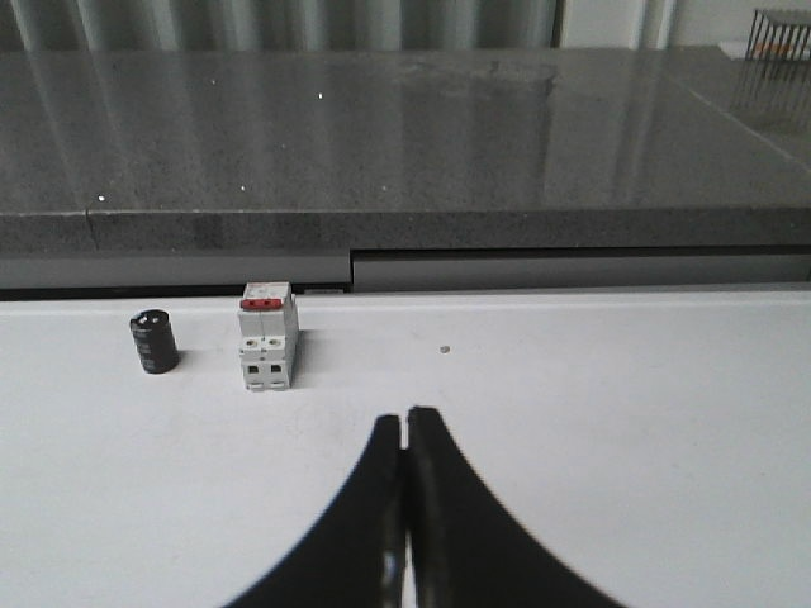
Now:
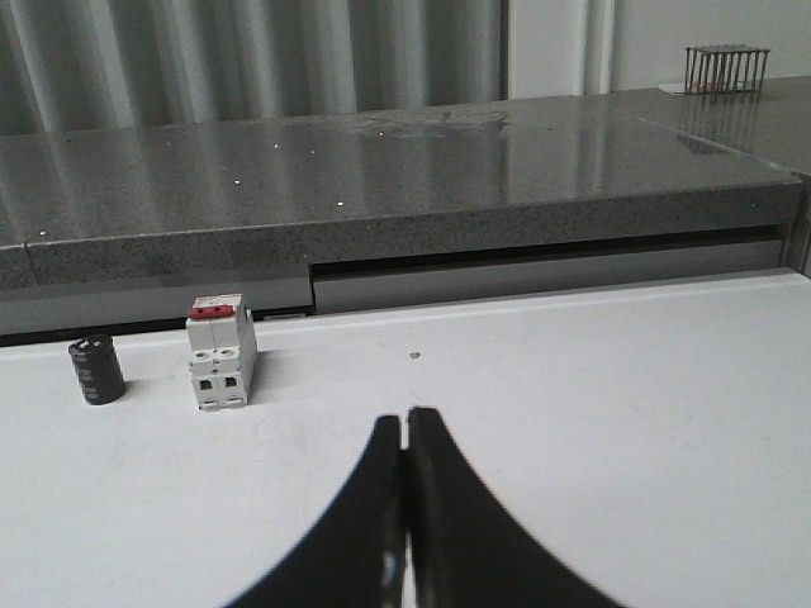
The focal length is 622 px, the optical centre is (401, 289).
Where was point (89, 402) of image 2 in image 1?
[147, 371]
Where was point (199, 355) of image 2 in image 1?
[249, 343]
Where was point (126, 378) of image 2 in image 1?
[179, 347]
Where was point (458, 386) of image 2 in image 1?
[483, 388]
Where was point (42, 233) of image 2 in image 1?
[101, 199]
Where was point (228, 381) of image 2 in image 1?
[274, 368]
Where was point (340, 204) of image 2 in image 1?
[384, 189]
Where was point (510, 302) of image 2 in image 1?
[539, 295]
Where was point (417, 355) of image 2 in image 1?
[447, 349]
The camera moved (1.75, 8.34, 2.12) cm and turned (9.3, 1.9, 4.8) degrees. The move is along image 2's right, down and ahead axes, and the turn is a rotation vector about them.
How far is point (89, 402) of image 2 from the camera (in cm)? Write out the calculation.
Same point in image 1: (147, 371)
Lens distortion: small
Without the rotation = (147, 371) rotated by (-9.3, -1.9, -4.8) degrees = (125, 502)
Parallax in y = 502 − 402 = 100 px
Pixels from centre = 502 − 289 = 213 px
Depth = (focal length × move down − pixels from centre × move ahead) / parallax = (622 × 8.34 − 213 × 2.12) / 100 = (5187.48 − 451.56) / 100 = 4735.92 / 100 = 47.4 cm
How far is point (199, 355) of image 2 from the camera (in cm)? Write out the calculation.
Same point in image 1: (249, 343)
Lens distortion: small
Without the rotation = (249, 343) rotated by (-9.3, -1.9, -4.8) degrees = (232, 462)
Parallax in y = 462 − 355 = 107 px
Pixels from centre = 462 − 289 = 173 px
Depth = (focal length × move down − pixels from centre × move ahead) / parallax = (622 × 8.34 − 173 × 2.12) / 107 = (5187.48 − 366.76) / 107 = 4820.72 / 107 = 45.1 cm
